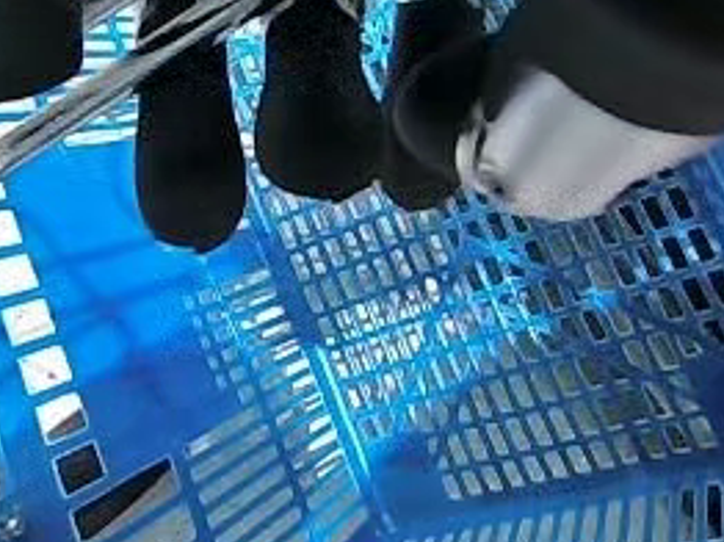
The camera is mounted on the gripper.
measured depth of the point at (x=346, y=283):
44.6 cm
camera-to-point at (x=299, y=319) distance:
44.7 cm
the point at (x=432, y=264) distance from lens:
44.0 cm
farther from lens, the point at (x=653, y=460) or the point at (x=59, y=496):
the point at (x=653, y=460)
est. distance the point at (x=653, y=460) to the point at (x=291, y=302):
17.1 cm
